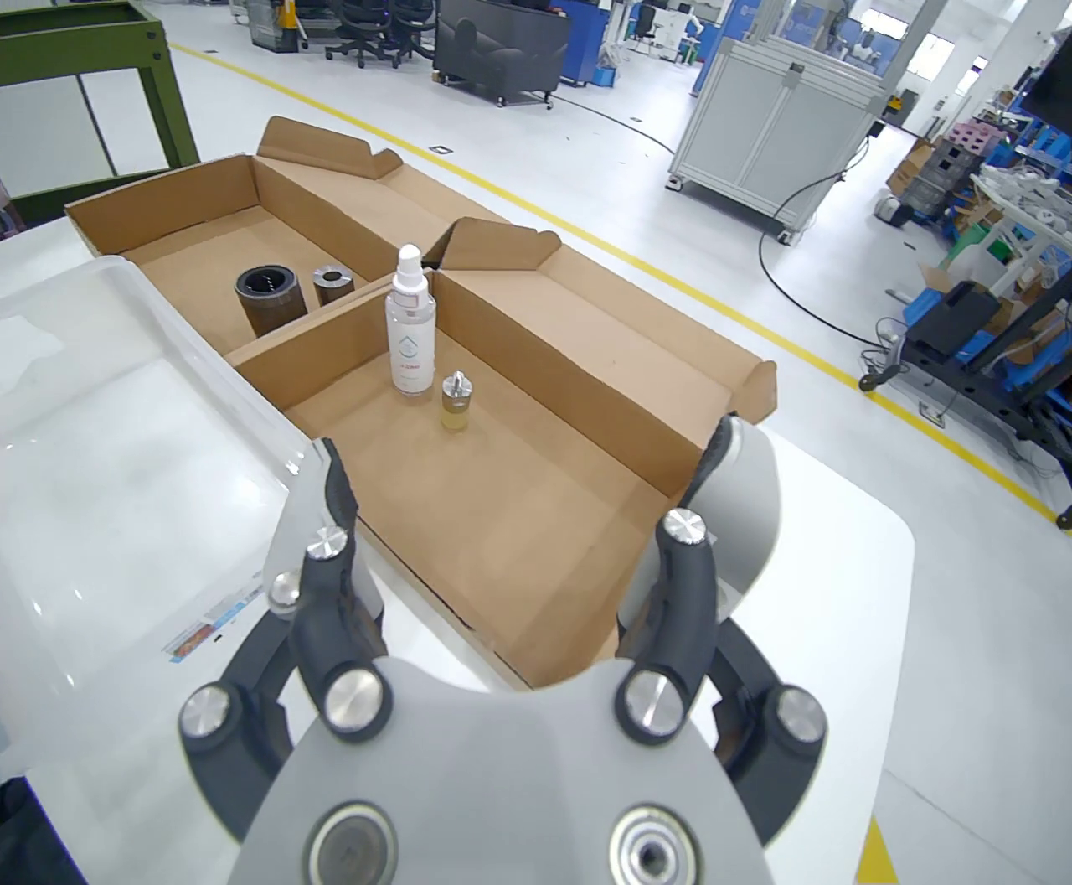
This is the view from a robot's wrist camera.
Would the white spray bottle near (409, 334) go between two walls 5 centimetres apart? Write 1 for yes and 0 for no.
1
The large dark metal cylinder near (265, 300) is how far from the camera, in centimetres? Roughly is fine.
It's 34 centimetres away.
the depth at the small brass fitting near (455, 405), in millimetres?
The small brass fitting near (455, 405) sits about 343 millimetres away.
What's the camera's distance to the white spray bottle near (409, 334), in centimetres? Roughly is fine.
I'd say 33 centimetres.
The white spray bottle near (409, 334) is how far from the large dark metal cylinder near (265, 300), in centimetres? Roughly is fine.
Close to 13 centimetres.
